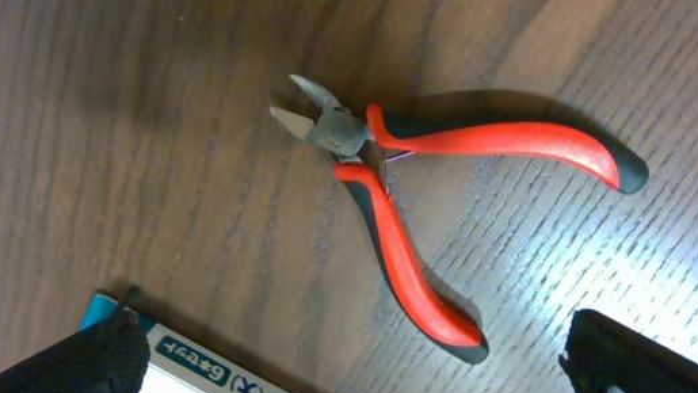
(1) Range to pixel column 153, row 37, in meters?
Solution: Approx. 0.135 meters
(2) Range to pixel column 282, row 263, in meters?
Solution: Approx. 0.155 meters
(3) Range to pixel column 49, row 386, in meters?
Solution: Approx. 0.067 meters
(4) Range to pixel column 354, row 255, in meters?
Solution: Approx. 0.151 meters
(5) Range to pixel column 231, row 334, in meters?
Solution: Approx. 0.166 meters
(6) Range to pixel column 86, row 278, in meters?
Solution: Approx. 0.165 meters
